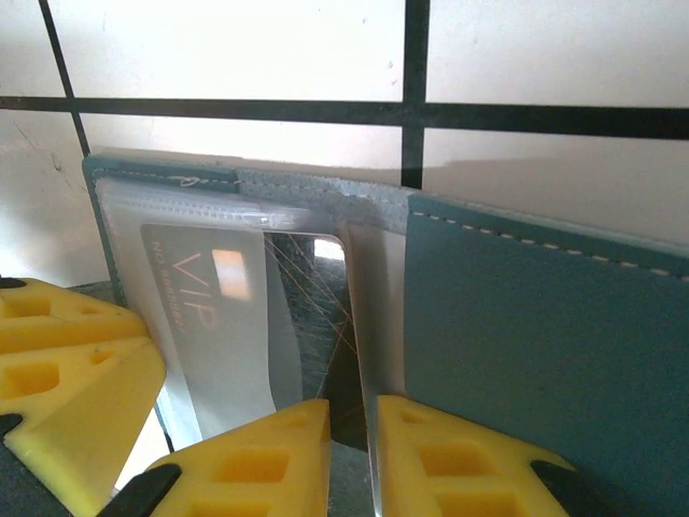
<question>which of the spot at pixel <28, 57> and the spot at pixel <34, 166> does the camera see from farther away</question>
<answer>The spot at pixel <34, 166>.</answer>
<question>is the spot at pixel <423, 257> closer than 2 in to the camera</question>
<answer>No.</answer>
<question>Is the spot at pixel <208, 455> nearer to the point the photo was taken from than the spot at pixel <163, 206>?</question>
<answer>Yes.</answer>
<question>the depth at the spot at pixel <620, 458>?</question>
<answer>2.5 in.</answer>
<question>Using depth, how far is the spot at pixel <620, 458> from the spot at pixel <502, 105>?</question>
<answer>2.2 in.</answer>
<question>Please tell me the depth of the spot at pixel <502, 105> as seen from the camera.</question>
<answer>2.5 in.</answer>
